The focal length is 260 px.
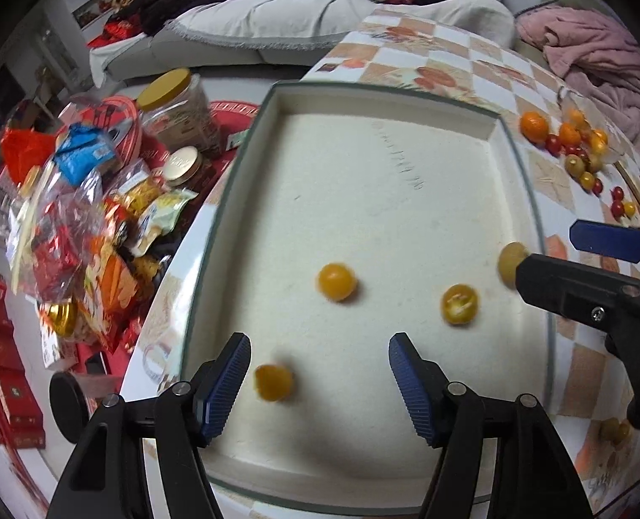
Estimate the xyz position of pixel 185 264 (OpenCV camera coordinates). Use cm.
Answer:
(-9.9, 0.3, 17.4)

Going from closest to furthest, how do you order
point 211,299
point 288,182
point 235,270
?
point 211,299, point 235,270, point 288,182

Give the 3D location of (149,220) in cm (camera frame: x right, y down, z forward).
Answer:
(-24.0, -5.7, 30.9)

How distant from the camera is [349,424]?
126 mm

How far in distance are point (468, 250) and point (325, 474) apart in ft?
0.560

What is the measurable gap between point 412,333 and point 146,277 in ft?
1.146

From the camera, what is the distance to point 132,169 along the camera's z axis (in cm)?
38.0

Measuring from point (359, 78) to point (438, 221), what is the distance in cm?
19.5

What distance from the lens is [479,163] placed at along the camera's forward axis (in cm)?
18.5

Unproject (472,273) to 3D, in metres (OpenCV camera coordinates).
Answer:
(0.101, 0.009, 0.152)

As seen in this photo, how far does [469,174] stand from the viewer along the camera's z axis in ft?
0.591

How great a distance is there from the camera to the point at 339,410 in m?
0.130

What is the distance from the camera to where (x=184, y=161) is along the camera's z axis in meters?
0.373

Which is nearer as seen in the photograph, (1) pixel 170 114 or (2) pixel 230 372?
(2) pixel 230 372

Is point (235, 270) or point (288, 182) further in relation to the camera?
point (288, 182)

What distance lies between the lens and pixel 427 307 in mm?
146

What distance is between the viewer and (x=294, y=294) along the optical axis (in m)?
0.155

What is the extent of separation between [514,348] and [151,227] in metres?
0.416

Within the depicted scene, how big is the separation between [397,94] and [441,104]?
41 mm

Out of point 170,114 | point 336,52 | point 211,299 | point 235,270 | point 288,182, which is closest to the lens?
point 211,299

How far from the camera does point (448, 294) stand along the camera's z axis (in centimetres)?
13.4

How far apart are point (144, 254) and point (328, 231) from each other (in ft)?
0.954

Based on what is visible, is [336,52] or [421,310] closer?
[421,310]
